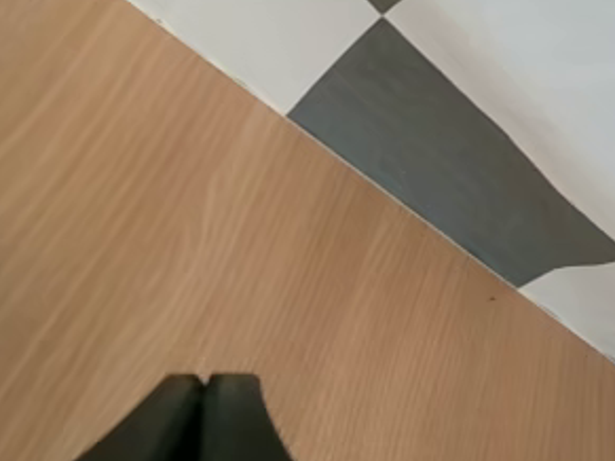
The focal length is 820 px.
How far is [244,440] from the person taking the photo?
9.4 cm

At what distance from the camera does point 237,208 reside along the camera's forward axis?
37.1 cm

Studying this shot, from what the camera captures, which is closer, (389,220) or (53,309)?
(53,309)

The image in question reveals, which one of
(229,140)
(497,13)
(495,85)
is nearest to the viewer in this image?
(497,13)

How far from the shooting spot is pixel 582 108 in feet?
1.054

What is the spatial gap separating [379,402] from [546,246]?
0.114m

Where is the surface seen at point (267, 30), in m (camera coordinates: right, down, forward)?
(-0.018, -0.092, 0.372)

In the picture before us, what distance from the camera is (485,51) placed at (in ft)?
1.052

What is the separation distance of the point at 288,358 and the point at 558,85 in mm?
158

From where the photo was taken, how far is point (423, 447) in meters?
0.373

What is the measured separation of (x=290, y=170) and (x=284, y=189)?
1.2 cm

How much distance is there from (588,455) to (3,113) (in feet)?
1.073

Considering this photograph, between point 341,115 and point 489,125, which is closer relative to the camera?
point 489,125

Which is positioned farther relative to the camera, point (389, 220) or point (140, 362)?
point (389, 220)

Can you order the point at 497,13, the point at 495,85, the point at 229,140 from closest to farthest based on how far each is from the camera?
1. the point at 497,13
2. the point at 495,85
3. the point at 229,140

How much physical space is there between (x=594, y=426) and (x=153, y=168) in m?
0.267

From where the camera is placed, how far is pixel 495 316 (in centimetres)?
43.1

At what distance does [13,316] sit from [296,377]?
0.120 metres

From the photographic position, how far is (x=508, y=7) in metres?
0.298

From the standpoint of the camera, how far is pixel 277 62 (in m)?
0.384

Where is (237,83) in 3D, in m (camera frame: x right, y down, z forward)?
(-0.034, -0.073, 0.400)

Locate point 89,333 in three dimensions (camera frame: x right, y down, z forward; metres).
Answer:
(-0.082, 0.038, 0.310)

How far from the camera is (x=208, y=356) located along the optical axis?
1.095 ft
